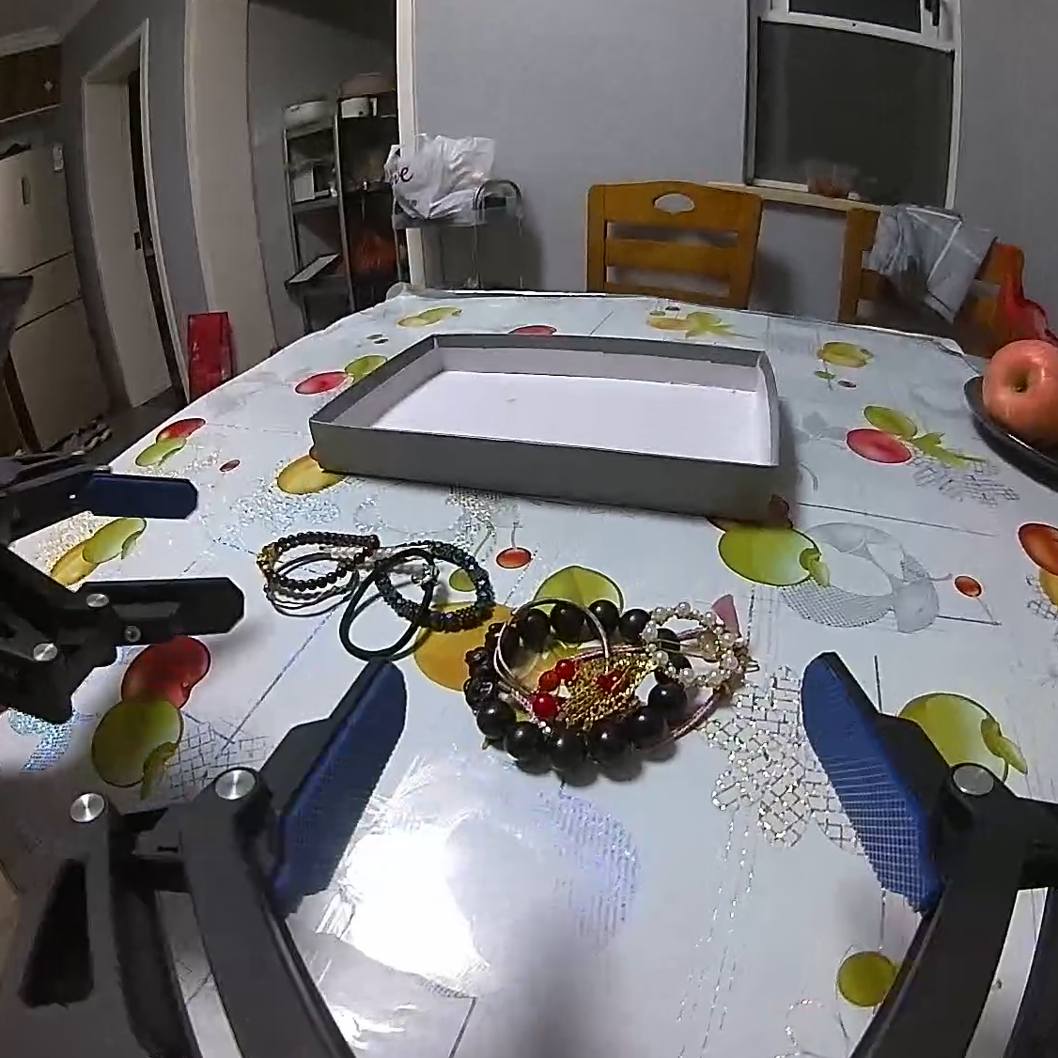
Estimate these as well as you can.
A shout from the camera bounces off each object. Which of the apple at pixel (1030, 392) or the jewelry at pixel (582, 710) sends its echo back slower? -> the apple
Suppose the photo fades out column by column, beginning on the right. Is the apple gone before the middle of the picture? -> yes
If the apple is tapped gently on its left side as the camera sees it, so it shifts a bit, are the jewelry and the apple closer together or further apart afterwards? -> further apart
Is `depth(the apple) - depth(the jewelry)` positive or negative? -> positive
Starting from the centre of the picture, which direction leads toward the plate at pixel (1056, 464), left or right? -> right
